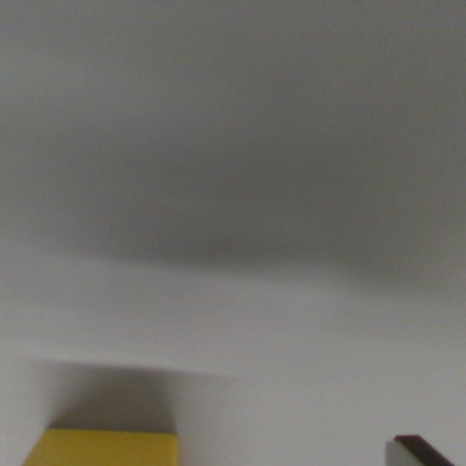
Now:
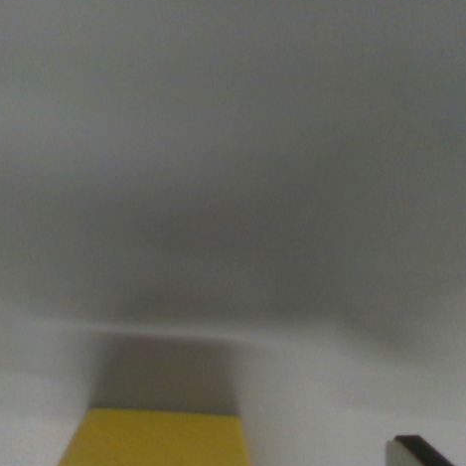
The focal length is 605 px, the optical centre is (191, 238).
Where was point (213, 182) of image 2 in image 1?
[151, 233]
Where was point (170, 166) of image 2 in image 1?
[114, 220]
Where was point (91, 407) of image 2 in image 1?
[48, 428]
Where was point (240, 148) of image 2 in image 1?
[174, 204]
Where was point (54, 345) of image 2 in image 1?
[15, 374]
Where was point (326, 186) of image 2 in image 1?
[247, 236]
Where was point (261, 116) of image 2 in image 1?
[191, 177]
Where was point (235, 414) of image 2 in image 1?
[173, 433]
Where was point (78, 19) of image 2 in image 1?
[34, 97]
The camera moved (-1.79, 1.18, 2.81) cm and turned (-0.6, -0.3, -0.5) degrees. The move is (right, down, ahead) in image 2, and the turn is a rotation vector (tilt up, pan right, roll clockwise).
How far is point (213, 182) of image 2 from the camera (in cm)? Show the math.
Match in image 1: (151, 233)
Lens distortion: small
With the camera's turn undone = (151, 233) rotated by (0.6, 0.3, 0.5) degrees = (154, 226)
Disparity in x = 154 − 213 = -59 px
Pixels from centre = 154 − 191 = -37 px
Depth = (focal length × move right − pixels from centre × move ahead) ÷ disparity = (605 × (-1.79) − (-37) × 2.81) ÷ (-59) = (-1082.95 − (-103.97)) ÷ (-59) = -978.98 ÷ (-59) = 16.6 cm
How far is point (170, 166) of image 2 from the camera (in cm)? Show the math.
Match in image 1: (114, 220)
Lens distortion: small
With the camera's turn undone = (114, 220) rotated by (0.6, 0.3, 0.5) degrees = (117, 213)
Disparity in x = 117 − 170 = -53 px
Pixels from centre = 117 − 191 = -74 px
Depth = (focal length × move right − pixels from centre × move ahead) ÷ disparity = (605 × (-1.79) − (-74) × 2.81) ÷ (-53) = (-1082.95 − (-207.94)) ÷ (-53) = -875.01 ÷ (-53) = 16.5 cm
